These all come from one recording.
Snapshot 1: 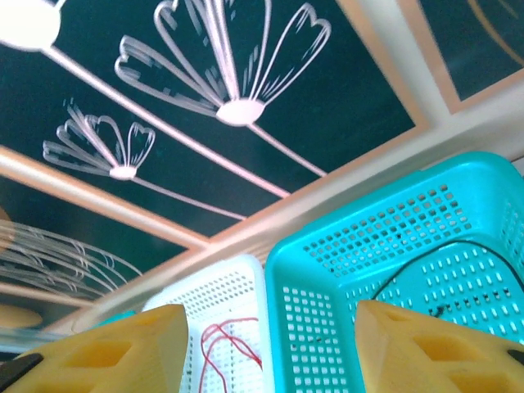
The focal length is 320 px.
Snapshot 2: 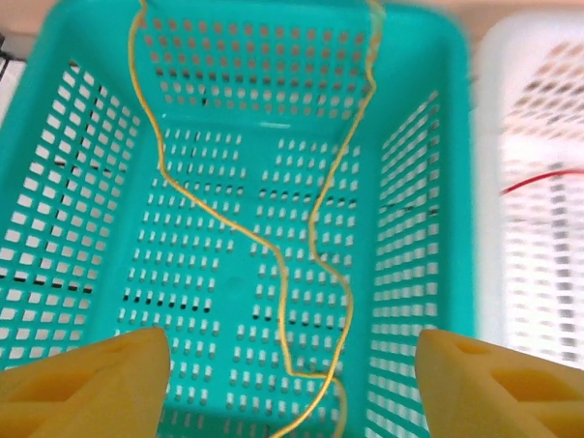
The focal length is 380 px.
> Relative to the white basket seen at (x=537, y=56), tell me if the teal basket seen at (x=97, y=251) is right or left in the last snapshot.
Left
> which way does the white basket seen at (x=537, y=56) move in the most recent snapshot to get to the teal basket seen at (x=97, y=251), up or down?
Down
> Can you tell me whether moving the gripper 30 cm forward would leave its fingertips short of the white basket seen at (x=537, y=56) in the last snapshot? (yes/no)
No
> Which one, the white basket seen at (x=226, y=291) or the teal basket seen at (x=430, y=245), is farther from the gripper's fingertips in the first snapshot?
The white basket
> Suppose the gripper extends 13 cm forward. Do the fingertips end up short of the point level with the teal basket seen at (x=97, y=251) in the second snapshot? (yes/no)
Yes
